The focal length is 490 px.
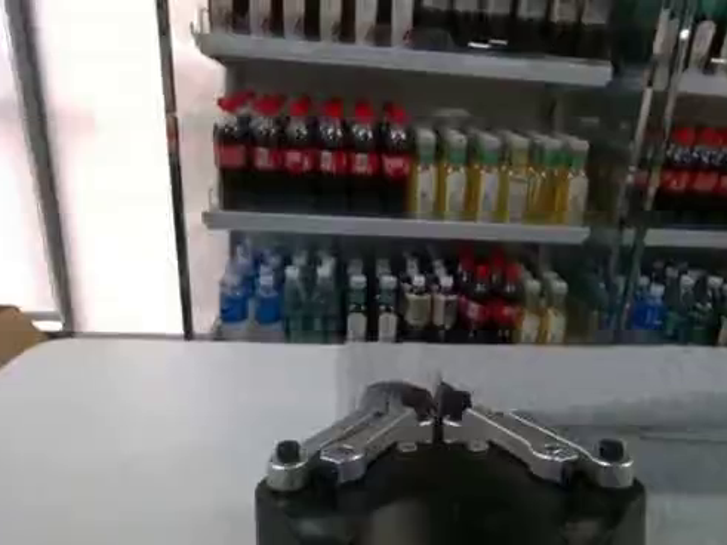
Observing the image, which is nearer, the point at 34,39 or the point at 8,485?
the point at 8,485

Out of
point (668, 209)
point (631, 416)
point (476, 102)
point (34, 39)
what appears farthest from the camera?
point (34, 39)

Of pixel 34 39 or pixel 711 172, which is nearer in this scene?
pixel 711 172

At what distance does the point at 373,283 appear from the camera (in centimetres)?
122.8

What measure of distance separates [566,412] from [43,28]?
6.080 ft

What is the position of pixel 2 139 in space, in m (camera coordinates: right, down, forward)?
(-1.157, -0.426, 1.672)

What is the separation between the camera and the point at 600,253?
110.1 centimetres

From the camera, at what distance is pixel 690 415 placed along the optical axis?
311mm

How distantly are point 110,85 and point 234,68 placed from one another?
1.811 feet

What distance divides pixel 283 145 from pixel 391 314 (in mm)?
459

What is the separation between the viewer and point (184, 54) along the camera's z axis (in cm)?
97.7

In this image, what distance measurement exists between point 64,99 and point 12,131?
205mm

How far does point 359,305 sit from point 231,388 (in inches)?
33.76

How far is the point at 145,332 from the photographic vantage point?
190.2 centimetres

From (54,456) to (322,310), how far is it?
3.000 ft

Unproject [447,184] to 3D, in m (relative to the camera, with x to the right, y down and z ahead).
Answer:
(0.194, -0.200, 1.103)

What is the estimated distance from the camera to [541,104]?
139.0cm

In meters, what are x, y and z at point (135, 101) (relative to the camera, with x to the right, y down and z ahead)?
(-0.726, -0.548, 1.631)

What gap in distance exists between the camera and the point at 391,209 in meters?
1.14

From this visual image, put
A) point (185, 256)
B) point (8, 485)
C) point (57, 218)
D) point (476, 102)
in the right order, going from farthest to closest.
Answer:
point (57, 218), point (476, 102), point (185, 256), point (8, 485)

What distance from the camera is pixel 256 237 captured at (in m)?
1.37

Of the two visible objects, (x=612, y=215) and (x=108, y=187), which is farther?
(x=108, y=187)

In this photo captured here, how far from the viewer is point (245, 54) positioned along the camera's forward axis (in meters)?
1.03
